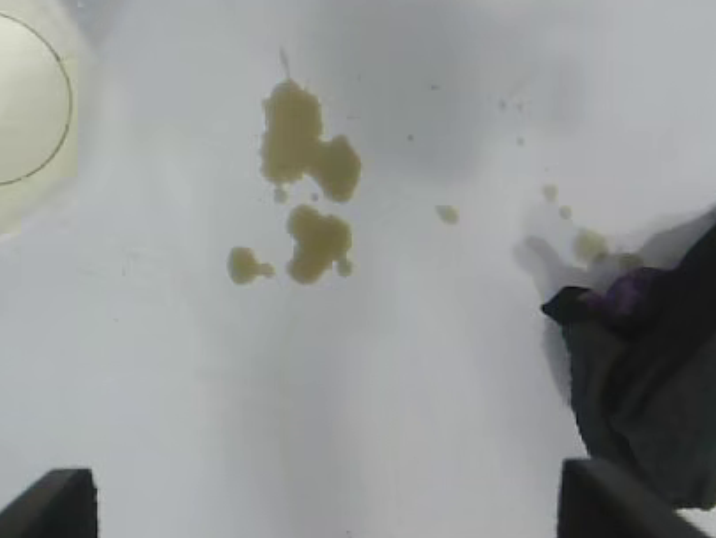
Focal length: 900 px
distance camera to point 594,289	12.5 in
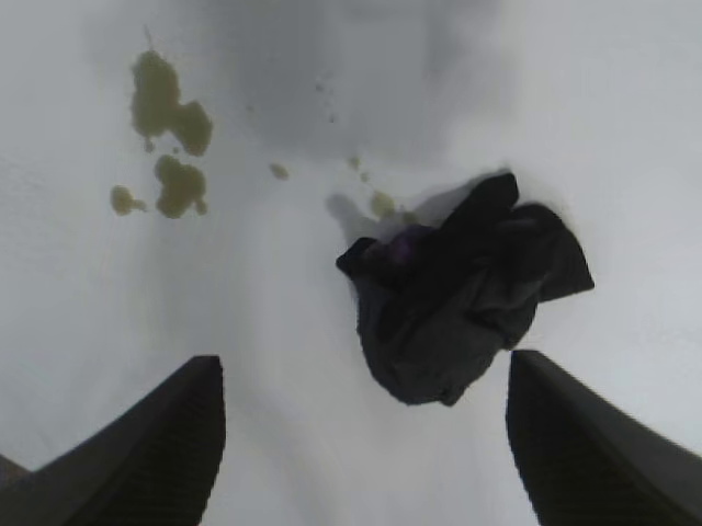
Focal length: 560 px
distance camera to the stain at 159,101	10.7 in
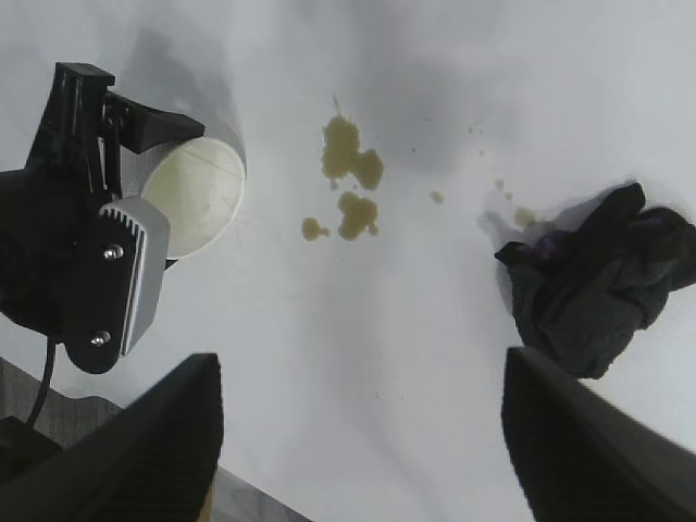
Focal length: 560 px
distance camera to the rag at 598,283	10.2 in
